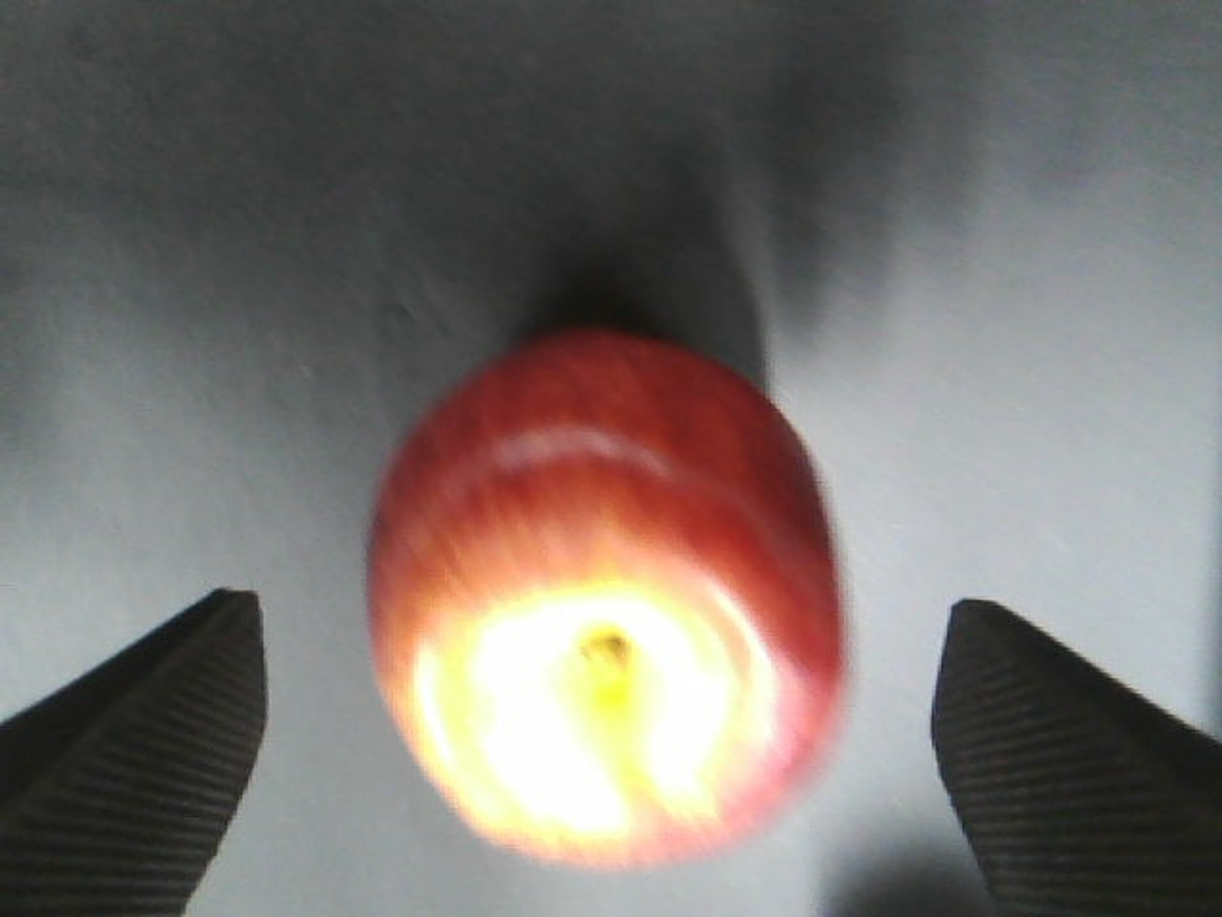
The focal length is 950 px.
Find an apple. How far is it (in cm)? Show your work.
Pixel: (608, 629)
Opposite edges: (370, 628), (832, 570)
Size in the image = √((832 − 370)² + (628 − 570)²) = 466 px
True size ≈ 6.6 cm
Depth = focal length × true size ÷ size in the image = 950 × 6.6 ÷ 466 = 13.5 cm
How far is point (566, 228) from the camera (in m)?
0.179
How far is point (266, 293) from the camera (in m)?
0.185
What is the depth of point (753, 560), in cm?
12.4
